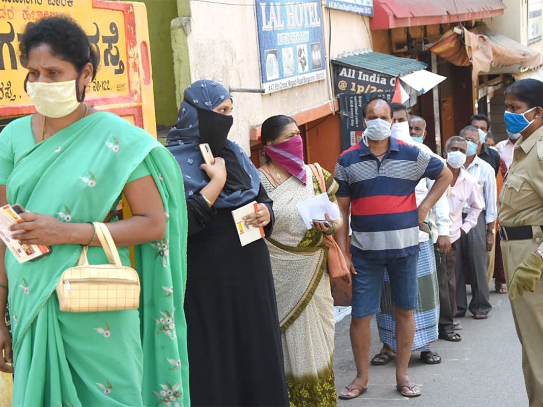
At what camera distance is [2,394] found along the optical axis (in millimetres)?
4510

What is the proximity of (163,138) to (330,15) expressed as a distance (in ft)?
12.2

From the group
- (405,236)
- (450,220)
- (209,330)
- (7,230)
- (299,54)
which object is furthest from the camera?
(299,54)

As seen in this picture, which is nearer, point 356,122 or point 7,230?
point 7,230

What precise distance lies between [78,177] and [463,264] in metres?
5.84

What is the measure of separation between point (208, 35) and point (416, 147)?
2005 millimetres

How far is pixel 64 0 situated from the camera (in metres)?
5.00

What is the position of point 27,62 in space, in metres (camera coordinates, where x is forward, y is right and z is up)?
(2.94, -0.84, 0.49)

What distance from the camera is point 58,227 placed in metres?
2.81

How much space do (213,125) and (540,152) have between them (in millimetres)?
1746

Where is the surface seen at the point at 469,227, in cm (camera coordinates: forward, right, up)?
(776, 182, -22)

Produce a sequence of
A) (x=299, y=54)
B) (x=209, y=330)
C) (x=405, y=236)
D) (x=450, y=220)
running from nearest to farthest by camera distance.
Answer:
(x=209, y=330) < (x=405, y=236) < (x=450, y=220) < (x=299, y=54)

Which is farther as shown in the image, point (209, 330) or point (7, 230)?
point (209, 330)

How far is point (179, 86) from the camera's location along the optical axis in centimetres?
628

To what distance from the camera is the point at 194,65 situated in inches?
250

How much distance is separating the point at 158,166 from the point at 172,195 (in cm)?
14

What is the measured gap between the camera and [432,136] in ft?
48.7

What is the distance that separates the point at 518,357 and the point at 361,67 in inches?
159

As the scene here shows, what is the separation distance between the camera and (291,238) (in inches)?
200

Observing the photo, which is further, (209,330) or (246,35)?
(246,35)

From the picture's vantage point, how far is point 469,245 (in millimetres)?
8001

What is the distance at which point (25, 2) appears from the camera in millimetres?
4642

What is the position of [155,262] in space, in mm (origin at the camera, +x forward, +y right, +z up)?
(3193, -433, -222)
